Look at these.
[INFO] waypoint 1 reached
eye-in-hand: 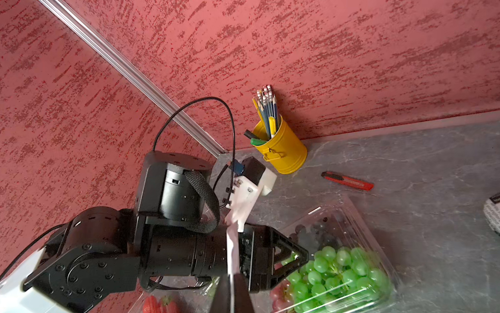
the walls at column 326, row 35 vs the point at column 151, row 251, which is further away the walls at column 326, row 35
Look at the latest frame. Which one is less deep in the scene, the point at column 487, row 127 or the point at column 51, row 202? the point at column 487, row 127
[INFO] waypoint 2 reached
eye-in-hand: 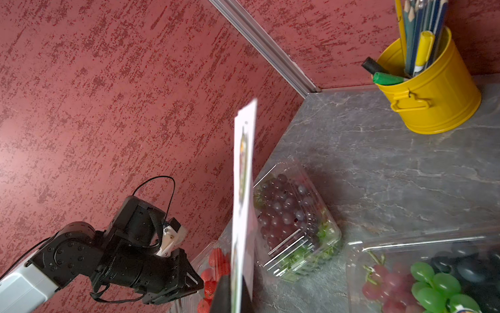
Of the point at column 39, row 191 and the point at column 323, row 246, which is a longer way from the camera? the point at column 39, row 191
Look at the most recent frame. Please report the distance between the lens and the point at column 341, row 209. 42.4 cm
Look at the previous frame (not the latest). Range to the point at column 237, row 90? 57.7 cm
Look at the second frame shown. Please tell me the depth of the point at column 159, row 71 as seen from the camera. 54.4 cm
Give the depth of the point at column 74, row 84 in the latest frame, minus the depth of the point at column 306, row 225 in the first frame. 8.4 cm
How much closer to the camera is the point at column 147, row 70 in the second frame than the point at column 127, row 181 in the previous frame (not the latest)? 12.7 cm
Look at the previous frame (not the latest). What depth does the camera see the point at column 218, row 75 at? 56.0 cm
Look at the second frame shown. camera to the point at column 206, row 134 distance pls 62.3 cm
